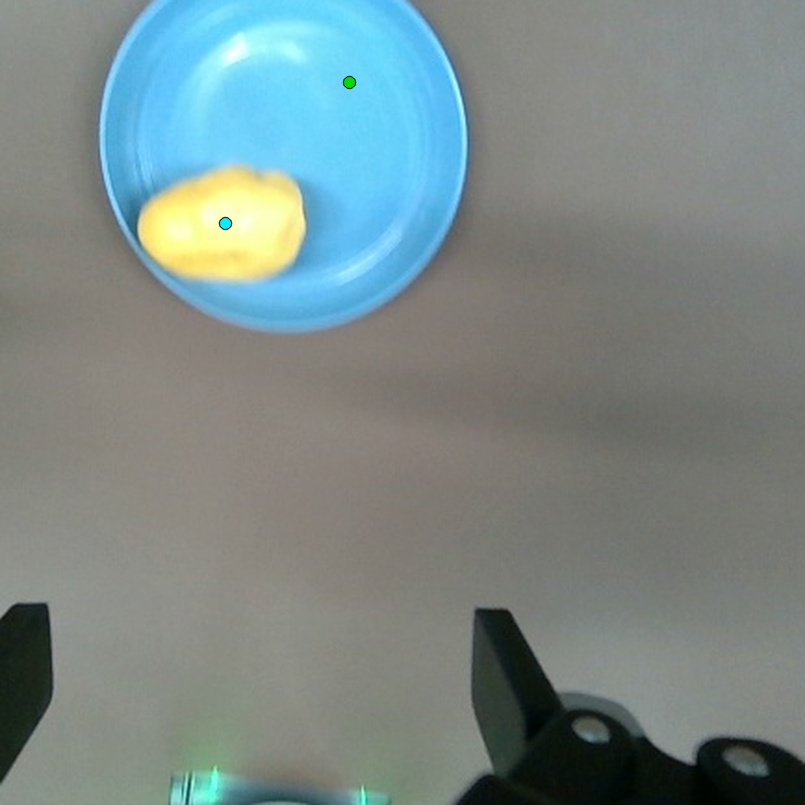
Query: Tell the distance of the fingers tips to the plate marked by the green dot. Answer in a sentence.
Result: The gap between the jaw tips and the plate marked by the green dot is about 12.3 in.
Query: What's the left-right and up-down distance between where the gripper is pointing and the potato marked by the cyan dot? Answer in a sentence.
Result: To face the potato marked by the cyan dot head-on, the hand should translate 1.3 in to the left and 4.2 in up.
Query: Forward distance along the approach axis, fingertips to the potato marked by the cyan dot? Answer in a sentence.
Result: The potato marked by the cyan dot lies ahead of the gripper tips, along the gripper axis, by 8.7 in.
